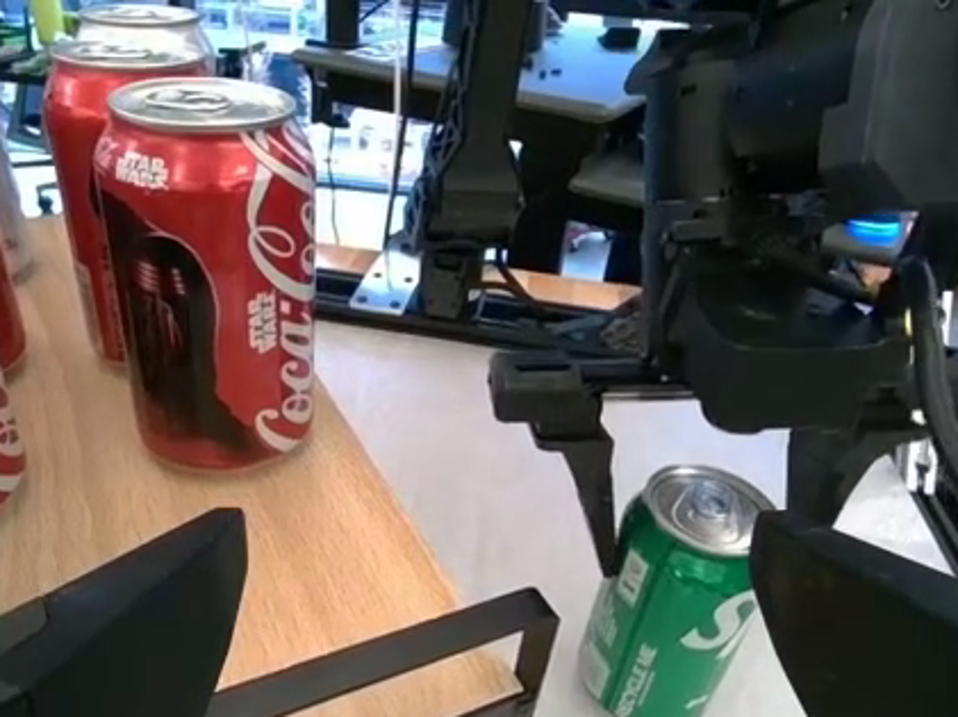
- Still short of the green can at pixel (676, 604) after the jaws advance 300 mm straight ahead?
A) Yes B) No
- B
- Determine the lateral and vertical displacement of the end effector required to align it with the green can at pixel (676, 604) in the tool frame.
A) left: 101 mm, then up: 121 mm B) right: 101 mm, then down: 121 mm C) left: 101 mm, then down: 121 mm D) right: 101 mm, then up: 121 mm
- B
